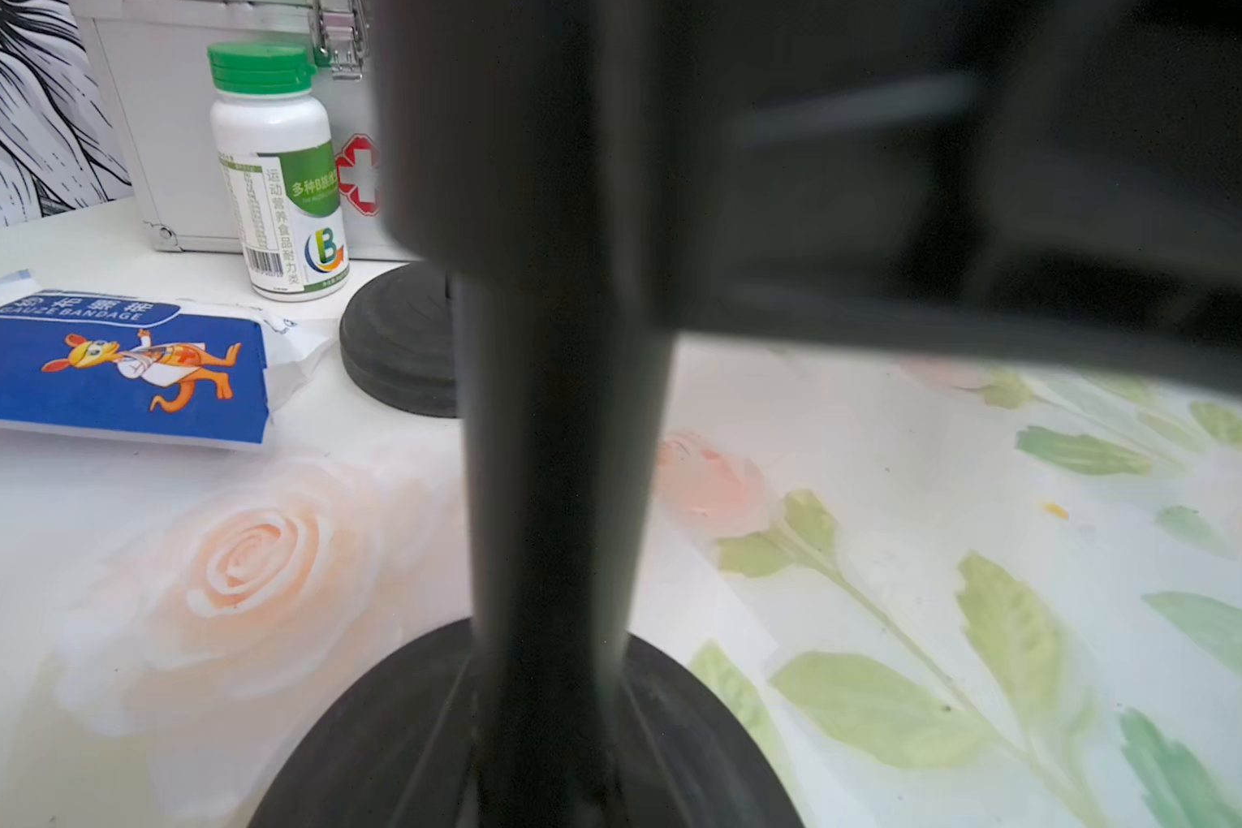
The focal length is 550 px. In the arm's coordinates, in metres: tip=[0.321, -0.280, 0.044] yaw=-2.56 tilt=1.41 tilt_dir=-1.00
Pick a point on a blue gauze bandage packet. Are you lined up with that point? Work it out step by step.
Blue gauze bandage packet: at (2, 354)
Spot straight below the gripper: (529, 800)
Gap right in the image ≈ -0.180 m
Gap up in the image ≈ 0.104 m
Image right, in the arm's axes = (cos(yaw), sin(yaw)) = (cos(-2.56), sin(-2.56)) = (-0.836, -0.549)
Image up, in the arm's axes = (-sin(yaw), cos(yaw)) = (0.549, -0.836)
Move = gap right × image right + gap up × image up = -0.180 × (-0.836, -0.549) + 0.104 × (0.549, -0.836) = (0.208, 0.012) m
Goal = tip + move = (0.321, -0.280) + (0.208, 0.012) = (0.529, -0.268) m
Distance to move = √(0.208² + 0.012²) = 0.208 m
Lined up (within 0.02 m)? 0.208 ≥ 0.02, so no
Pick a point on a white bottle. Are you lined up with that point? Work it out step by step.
White bottle: at (266, 117)
Spot straight below the gripper: (529, 800)
Gap right in the image ≈ -0.126 m
Gap up in the image ≈ 0.212 m
Image right, in the arm's axes = (cos(yaw), sin(yaw)) = (cos(-2.56), sin(-2.56)) = (-0.836, -0.549)
Image up, in the arm's axes = (-sin(yaw), cos(yaw)) = (0.549, -0.836)
Move = gap right × image right + gap up × image up = -0.126 × (-0.836, -0.549) + 0.212 × (0.549, -0.836) = (0.222, -0.108) m
Goal = tip + move = (0.321, -0.280) + (0.222, -0.108) = (0.543, -0.388) m
Distance to move = √(0.222² + (-0.108)²) = 0.247 m
Lined up (within 0.02 m)? 0.247 ≥ 0.02, so no
